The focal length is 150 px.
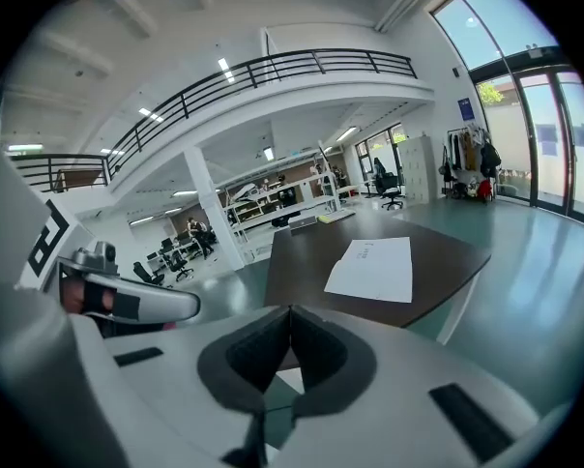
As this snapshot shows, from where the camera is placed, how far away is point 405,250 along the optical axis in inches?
18.89

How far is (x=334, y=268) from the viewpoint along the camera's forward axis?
56.7cm

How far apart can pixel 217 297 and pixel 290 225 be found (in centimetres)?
191.3

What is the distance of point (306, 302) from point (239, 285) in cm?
219.6

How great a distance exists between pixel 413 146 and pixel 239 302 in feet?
17.223

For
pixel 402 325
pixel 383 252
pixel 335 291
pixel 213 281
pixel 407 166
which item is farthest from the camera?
pixel 407 166

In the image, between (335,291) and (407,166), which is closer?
(335,291)

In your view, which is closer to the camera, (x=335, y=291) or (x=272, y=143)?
(x=335, y=291)

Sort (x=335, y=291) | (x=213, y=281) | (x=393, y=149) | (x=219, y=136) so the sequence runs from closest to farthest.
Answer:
(x=335, y=291)
(x=219, y=136)
(x=213, y=281)
(x=393, y=149)

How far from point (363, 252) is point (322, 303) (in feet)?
0.977

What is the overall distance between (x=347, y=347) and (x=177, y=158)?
3284 mm

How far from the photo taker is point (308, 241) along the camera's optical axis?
0.918 m

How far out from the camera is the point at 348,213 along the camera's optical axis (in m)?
1.151

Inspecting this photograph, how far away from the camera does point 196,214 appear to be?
211.04 inches

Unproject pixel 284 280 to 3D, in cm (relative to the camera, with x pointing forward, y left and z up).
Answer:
(61.1, 3.1, -20.2)

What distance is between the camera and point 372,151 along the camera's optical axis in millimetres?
5129

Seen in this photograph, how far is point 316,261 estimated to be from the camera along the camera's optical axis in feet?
2.185

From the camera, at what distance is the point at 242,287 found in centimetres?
224.0

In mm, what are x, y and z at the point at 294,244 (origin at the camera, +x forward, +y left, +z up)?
(963, -16, -67)

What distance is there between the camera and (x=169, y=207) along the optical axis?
4820mm

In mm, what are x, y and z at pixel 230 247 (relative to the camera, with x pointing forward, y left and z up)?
(2526, 1115, -237)

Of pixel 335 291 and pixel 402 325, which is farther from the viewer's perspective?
pixel 335 291

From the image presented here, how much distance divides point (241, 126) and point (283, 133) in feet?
5.068
